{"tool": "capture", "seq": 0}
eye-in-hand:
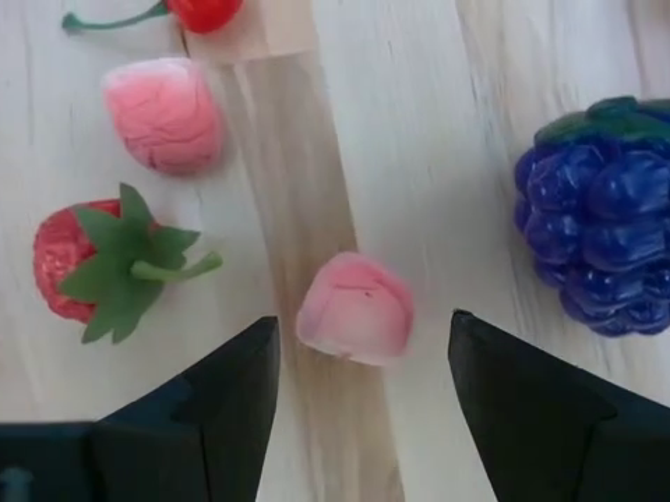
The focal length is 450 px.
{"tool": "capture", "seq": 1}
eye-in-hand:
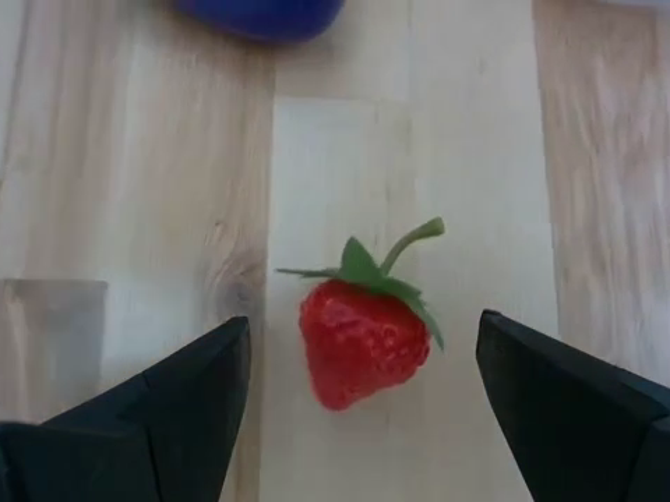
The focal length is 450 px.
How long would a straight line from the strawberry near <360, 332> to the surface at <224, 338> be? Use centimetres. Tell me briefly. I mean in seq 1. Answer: ~2.9 cm
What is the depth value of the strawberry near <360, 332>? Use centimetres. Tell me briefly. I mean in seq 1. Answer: Roughly 9.9 cm.
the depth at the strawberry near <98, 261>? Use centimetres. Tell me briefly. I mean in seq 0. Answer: About 9.8 cm from the camera.
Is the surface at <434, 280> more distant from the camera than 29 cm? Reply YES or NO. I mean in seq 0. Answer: NO.
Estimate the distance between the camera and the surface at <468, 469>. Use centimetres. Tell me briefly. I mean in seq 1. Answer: Roughly 12.5 cm from the viewpoint.
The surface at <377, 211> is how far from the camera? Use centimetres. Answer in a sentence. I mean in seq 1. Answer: Its depth is about 13.6 cm.
